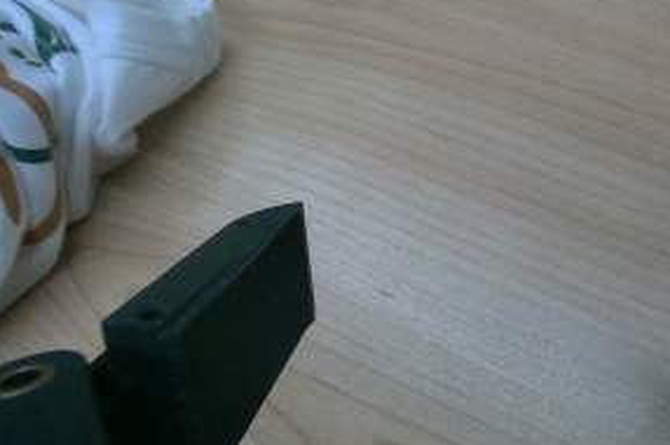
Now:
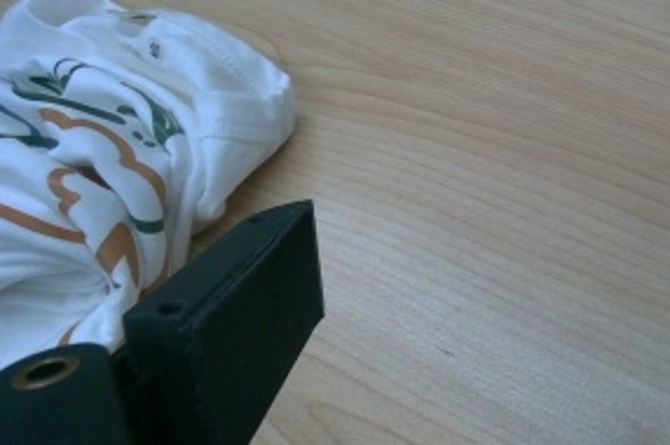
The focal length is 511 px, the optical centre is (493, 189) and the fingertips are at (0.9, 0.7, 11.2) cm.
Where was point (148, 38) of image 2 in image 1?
out of view
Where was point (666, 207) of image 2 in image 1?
[631, 134]
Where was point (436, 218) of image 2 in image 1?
[377, 151]
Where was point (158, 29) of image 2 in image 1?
out of view
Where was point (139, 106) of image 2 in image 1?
[19, 20]
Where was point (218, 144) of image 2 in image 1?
[118, 64]
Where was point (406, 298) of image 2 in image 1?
[341, 236]
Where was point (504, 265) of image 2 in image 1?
[452, 198]
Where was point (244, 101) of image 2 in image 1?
[152, 19]
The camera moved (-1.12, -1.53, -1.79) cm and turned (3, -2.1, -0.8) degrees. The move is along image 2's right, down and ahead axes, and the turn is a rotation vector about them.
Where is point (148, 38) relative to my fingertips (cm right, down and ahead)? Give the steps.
Same point in image 1: out of view, so can't triangulate
Depth ≈ 19.6 cm
Right of the camera ≈ -13.4 cm
Down from the camera ≈ -5.8 cm
Offset = (right, down, depth) - fingertips = (-13.4, -5.8, 19.6) - (0.9, 0.7, 11.2) = (-14.3, -6.5, 8.4) cm
Between the fingers? no
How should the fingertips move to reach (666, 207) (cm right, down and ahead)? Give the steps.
Same point in image 1: (631, 134)
Lens distortion: small
Without the rotation = (631, 134) rotated by (-3, 2.1, 0.8) degrees = (651, 163)
Parallax in y = 163 - 207 = -44 px
Pixels from centre = 163 - 189 = -26 px
Depth = (focal length * move down - pixels from centre * move ahead) / parallax = (511 * (-1.53) - (-26) * (-1.79)) / (-44) = (-781.83 - 46.54) / (-44) = -828.37 / (-44) = 18.8 cm
Right of the camera = (x - centre x) * depth / focal length = (666 - 493) * 18.8 / 511 = 6.4 cm
Down from the camera = (y - centre y) * depth / focal length = (207 - 189) * 18.8 / 511 = 0.7 cm
Offset = (right, down, depth) - fingertips = (6.4, 0.7, 18.8) - (0.9, 0.7, 11.2) = (5.5, 0.0, 7.6) cm
Between the fingers? no
